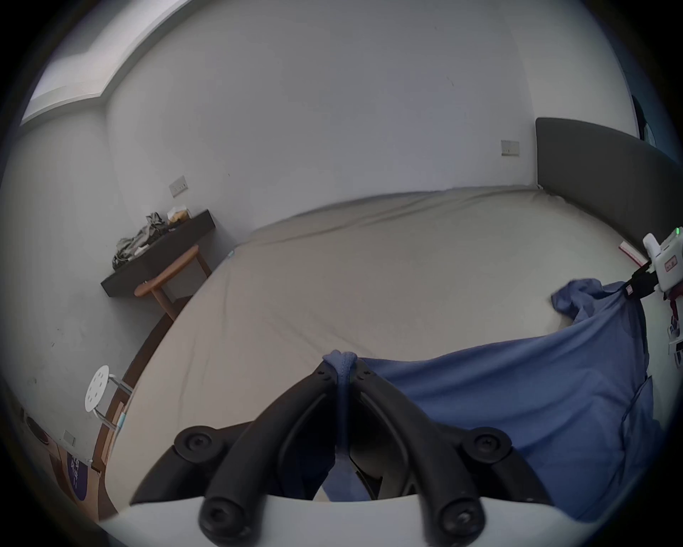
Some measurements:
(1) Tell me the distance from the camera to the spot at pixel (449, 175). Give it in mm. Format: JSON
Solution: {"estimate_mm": 977}
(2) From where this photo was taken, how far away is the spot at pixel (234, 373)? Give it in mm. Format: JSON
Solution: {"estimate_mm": 346}
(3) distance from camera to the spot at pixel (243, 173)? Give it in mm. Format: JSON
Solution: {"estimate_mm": 1006}
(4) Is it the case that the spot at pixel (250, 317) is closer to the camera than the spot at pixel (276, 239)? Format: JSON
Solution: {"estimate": true}
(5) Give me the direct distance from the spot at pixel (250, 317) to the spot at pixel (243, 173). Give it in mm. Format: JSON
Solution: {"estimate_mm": 941}
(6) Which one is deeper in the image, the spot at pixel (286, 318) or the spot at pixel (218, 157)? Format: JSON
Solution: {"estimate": "spot at pixel (218, 157)"}
